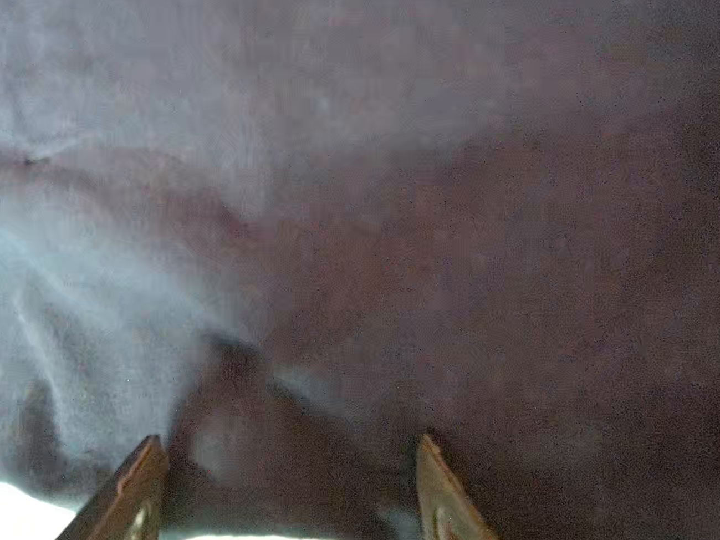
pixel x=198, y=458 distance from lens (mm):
101
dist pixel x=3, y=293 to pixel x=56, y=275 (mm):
22
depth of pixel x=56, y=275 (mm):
91
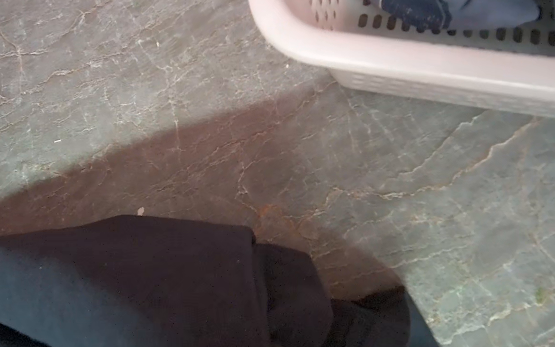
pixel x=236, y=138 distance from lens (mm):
235
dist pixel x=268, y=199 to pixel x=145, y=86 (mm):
135
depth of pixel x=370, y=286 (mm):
206
